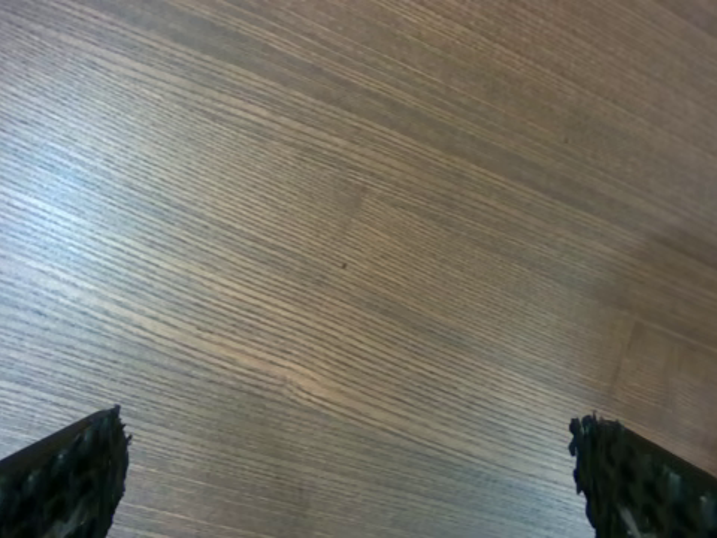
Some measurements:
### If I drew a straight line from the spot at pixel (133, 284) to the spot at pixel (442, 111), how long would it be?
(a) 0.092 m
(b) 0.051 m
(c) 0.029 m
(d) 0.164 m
(d) 0.164 m

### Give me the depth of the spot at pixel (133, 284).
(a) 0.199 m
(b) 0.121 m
(a) 0.199 m

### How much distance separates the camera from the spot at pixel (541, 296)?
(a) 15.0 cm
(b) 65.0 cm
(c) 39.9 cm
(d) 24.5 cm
(d) 24.5 cm

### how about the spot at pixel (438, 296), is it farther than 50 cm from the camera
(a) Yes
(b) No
(b) No

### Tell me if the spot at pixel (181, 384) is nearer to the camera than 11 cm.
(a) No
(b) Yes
(a) No

